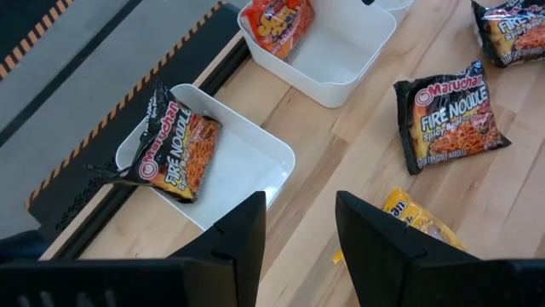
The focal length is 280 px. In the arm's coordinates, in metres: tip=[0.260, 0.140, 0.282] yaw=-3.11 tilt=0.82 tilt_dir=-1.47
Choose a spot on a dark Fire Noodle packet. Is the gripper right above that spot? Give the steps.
Dark Fire Noodle packet: at (174, 145)
Going straight down, the gripper lands at: (301, 268)
Error right in the picture ≈ -0.152 m
Error up in the picture ≈ 0.137 m
Picture right, in the arm's axes = (cos(yaw), sin(yaw)) = (cos(-3.11), sin(-3.11)) = (-1.000, -0.032)
Picture up, in the arm's axes = (-sin(yaw), cos(yaw)) = (0.032, -1.000)
Move = error right · picture right + error up · picture up = -0.152 · (-1.000, -0.032) + 0.137 · (0.032, -1.000) = (0.156, -0.132) m
New position = tip + move = (0.260, 0.140) + (0.156, -0.132) = (0.416, 0.008) m
Length of the move = √(0.156² + (-0.132)²) = 0.204 m
Lined up (within 0.02 m)? 0.204 ≥ 0.02, so no
